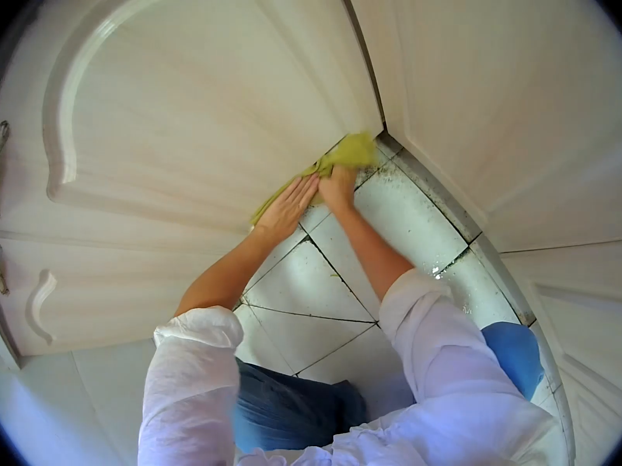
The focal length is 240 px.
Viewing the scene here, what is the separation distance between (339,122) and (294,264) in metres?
0.40

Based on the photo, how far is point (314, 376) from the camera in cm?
60.3

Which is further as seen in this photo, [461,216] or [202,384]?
[461,216]

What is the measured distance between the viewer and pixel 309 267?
648 mm

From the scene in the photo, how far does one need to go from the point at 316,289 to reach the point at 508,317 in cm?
53.9

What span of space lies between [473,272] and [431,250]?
4.87 inches

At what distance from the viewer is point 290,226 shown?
451 mm

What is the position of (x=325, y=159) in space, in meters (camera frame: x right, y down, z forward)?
(0.026, -0.137, 0.429)

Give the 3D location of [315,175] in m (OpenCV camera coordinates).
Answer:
(0.008, -0.110, 0.450)

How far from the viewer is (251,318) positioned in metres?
0.71

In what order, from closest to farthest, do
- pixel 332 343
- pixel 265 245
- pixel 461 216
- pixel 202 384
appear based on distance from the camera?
1. pixel 202 384
2. pixel 265 245
3. pixel 461 216
4. pixel 332 343

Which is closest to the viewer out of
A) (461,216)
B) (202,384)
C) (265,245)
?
(202,384)

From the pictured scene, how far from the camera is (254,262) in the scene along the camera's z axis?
1.237ft

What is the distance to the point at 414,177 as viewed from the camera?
0.56 m

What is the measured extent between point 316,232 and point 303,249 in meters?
0.06

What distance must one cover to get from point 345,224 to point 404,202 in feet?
0.80

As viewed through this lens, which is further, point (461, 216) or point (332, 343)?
point (332, 343)

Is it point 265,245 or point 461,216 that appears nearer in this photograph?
point 265,245

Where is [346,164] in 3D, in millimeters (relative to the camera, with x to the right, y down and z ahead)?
(65, -129, 432)

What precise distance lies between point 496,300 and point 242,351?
2.558ft

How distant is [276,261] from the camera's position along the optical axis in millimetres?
695

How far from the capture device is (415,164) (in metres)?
0.56

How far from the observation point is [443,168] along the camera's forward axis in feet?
1.20
